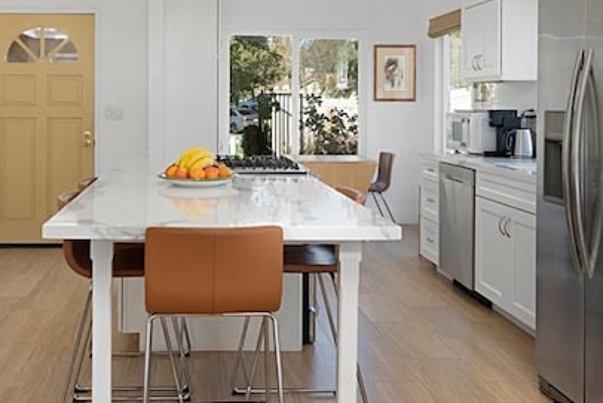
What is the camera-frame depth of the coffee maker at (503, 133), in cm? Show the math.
Edge pixels: (503, 109), (503, 156)
True size across the line of sight ≈ 33.8 cm
Apparent size = 156 - 109 = 47 px
Focal length ≈ 670 px
Distance = focal length × true size / apparent size = 670 × 33.8 / 47 = 481.8 cm
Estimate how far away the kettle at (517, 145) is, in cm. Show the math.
Edge pixels: (519, 127), (519, 158)
True size across the line of sight ≈ 21.7 cm
Apparent size = 158 - 127 = 31 px
Distance = focal length × true size / apparent size = 670 × 21.7 / 31 = 469.0 cm
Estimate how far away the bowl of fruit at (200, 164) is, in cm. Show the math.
Edge pixels: (159, 175), (232, 175)
True size across the line of sight ≈ 32.2 cm
Apparent size = 232 - 159 = 73 px
Distance = focal length × true size / apparent size = 670 × 32.2 / 73 = 295.5 cm
